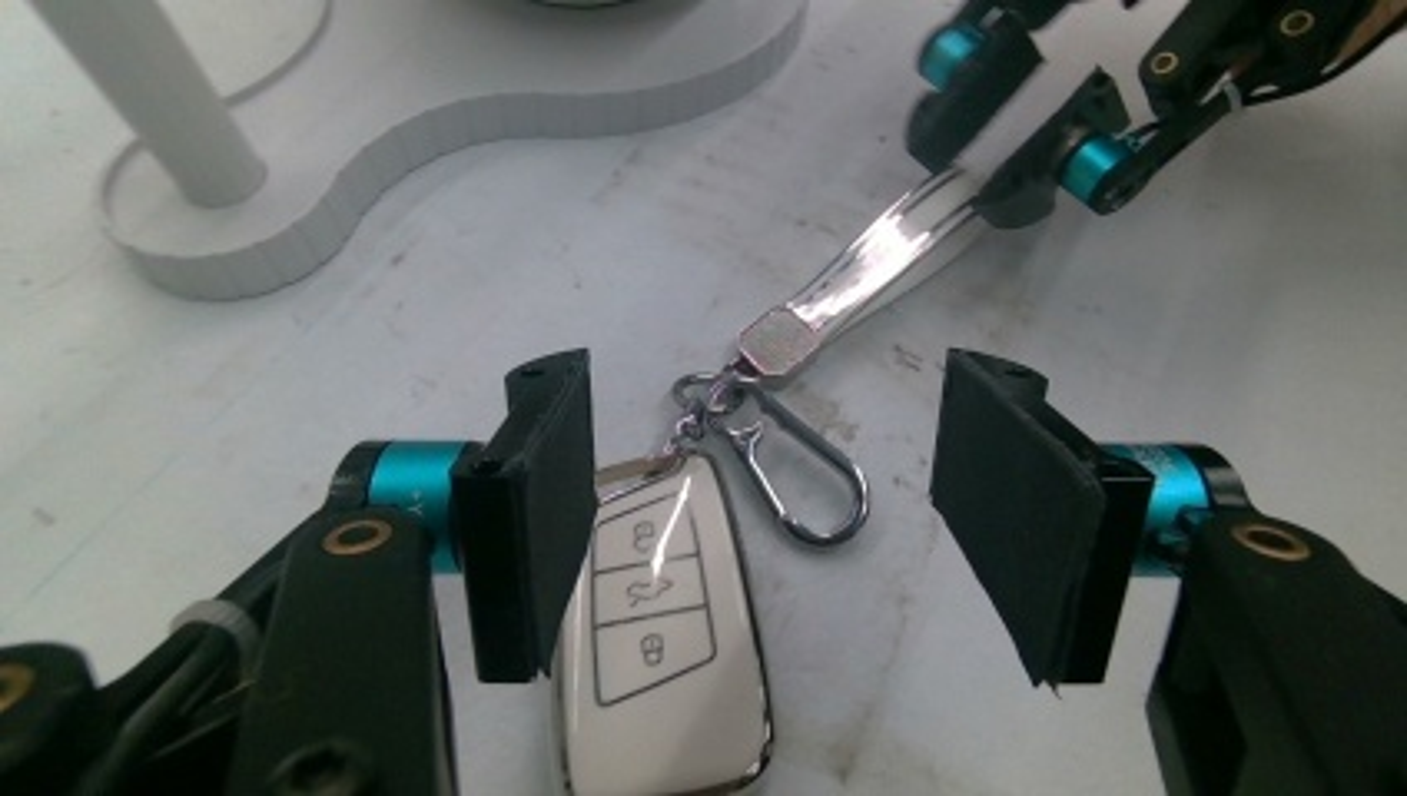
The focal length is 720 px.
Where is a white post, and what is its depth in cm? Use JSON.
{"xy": [121, 38], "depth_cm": 14.5}
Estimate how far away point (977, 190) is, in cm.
20.0
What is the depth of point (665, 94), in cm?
21.8
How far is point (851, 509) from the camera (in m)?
0.17
